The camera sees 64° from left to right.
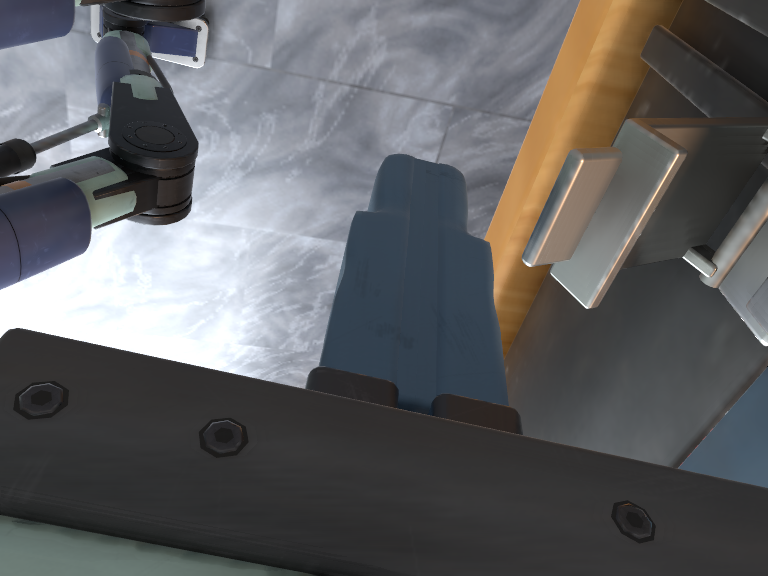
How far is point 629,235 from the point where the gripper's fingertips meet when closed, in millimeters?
51

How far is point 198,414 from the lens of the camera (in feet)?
0.205

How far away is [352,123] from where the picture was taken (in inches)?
40.63

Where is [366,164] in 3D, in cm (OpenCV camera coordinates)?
(-3.1, -21.7, 108.3)

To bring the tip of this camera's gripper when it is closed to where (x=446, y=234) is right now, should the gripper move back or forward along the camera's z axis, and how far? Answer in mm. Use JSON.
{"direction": "back", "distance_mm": 34}

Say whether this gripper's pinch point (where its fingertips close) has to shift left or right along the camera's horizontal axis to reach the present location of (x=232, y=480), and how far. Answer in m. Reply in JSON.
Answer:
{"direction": "left", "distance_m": 0.021}

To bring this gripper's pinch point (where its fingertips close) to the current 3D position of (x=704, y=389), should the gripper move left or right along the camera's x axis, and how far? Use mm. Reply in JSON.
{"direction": "right", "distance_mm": 83}

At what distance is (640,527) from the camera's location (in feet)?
0.209

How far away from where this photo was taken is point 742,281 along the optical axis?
156mm

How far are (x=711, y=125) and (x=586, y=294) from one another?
0.146 ft

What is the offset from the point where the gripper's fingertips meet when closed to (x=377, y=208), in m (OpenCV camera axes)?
(-0.008, 0.003, -0.028)

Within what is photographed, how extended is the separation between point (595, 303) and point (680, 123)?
1.63 inches

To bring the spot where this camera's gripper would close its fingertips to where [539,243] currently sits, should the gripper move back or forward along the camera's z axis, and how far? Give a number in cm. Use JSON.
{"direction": "back", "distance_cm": 2.1}

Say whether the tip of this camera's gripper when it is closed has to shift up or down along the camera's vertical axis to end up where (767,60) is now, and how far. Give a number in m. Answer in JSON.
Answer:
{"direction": "up", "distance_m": 0.043}

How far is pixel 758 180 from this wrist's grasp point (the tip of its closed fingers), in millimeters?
94

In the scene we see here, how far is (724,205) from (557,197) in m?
0.064

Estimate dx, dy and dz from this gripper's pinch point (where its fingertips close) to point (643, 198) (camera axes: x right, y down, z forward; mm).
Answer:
(44, 2, -31)

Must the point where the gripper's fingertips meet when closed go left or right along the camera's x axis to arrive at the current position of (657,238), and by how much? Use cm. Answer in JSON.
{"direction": "right", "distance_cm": 6.1}

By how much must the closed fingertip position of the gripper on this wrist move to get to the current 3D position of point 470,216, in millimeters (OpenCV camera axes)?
(157, -116, 1017)

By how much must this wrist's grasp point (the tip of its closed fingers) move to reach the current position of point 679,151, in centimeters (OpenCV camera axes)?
(4.8, -0.6, -3.8)
